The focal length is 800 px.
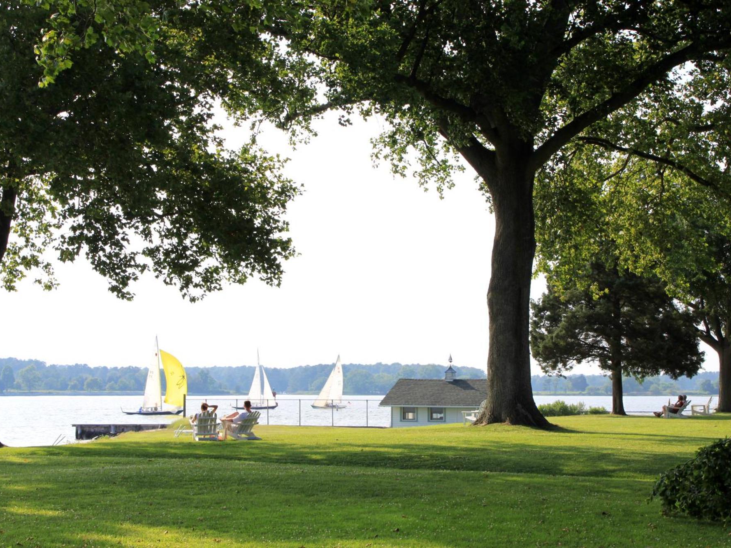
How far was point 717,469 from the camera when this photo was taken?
9.73m

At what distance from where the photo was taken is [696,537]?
29.0ft

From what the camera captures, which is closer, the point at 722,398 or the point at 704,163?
the point at 704,163

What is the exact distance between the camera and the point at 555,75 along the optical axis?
991 inches

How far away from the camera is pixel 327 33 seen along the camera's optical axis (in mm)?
20997

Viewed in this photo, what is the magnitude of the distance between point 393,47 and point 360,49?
87 cm

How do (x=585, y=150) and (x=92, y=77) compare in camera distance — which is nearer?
(x=92, y=77)

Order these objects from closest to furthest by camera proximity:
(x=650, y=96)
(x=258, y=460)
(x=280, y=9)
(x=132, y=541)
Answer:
1. (x=132, y=541)
2. (x=280, y=9)
3. (x=258, y=460)
4. (x=650, y=96)

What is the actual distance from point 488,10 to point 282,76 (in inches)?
240

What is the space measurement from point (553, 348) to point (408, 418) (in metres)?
17.8

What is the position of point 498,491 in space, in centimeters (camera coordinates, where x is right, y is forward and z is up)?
(195, 1176, -320)

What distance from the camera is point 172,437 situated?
25647 mm

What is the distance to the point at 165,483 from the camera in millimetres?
12551

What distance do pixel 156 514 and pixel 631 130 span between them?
73.8 feet

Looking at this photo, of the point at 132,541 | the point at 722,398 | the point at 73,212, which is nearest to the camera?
the point at 132,541

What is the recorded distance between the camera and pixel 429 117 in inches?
905

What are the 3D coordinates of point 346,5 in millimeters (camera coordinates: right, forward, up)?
(-290, 12051, 4035)

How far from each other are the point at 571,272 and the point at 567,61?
11702 millimetres

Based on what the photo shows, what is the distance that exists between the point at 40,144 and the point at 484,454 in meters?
11.4

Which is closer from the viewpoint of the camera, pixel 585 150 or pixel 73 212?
pixel 73 212

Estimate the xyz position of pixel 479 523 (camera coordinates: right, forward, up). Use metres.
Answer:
(1.34, 9.38, -2.91)

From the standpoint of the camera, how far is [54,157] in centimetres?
1736

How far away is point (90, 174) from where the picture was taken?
62.7 feet
